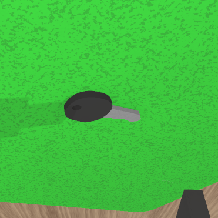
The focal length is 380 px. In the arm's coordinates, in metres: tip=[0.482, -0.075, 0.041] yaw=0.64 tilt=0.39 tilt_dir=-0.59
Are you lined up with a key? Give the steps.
Key: pixel (96, 108)
Going straight down, the gripper lands at: (66, 86)
Offset right in the image: about 0.011 m
Offset up in the image: about -0.015 m
Image right, in the arm's axes = (cos(yaw), sin(yaw)) = (cos(0.64), sin(0.64)) = (0.802, 0.597)
Image up, in the arm's axes = (-sin(yaw), cos(yaw)) = (-0.597, 0.802)
Move = offset right * image right + offset up * image up = 0.011 * (0.802, 0.597) + (-0.015) * (-0.597, 0.802) = (0.018, -0.005) m
Target = tip + move = (0.482, -0.075) + (0.018, -0.005) = (0.500, -0.080) m
Distance to move = sqrt(0.018^2 + (-0.005)^2) = 0.019 m
Lined up (within 0.02 m)? 0.019 < 0.02, so yes
